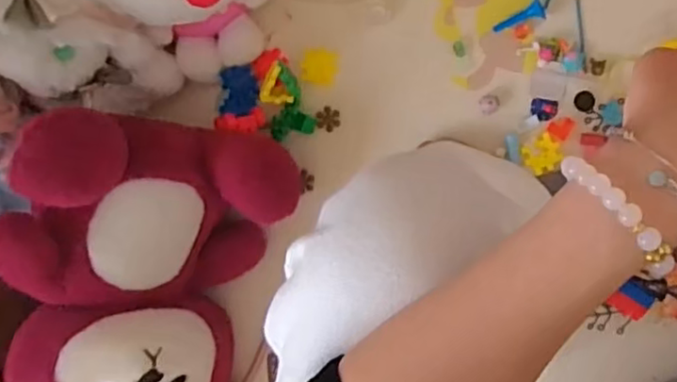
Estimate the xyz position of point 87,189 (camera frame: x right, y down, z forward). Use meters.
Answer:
(-0.217, -0.001, 0.625)

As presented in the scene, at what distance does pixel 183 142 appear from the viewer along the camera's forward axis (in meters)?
0.67

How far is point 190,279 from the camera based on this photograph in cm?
74.0

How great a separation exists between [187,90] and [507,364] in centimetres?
59.8

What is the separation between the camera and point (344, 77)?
2.434 ft

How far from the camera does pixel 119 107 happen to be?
2.465 ft

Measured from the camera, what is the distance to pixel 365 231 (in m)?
0.31

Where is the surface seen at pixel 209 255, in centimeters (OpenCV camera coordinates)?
(-13.6, 7.1, 75.3)

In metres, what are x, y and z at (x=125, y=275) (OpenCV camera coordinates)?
(-0.202, 0.084, 0.680)

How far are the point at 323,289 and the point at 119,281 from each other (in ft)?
1.36

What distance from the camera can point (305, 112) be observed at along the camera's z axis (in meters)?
0.76

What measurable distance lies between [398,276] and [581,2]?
1.649ft

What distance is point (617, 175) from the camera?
0.752 feet

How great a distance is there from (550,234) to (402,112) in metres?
0.50

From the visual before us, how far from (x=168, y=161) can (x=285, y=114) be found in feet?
0.47

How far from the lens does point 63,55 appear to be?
2.146ft

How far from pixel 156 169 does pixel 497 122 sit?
0.35 m

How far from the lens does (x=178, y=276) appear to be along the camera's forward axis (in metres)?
0.73
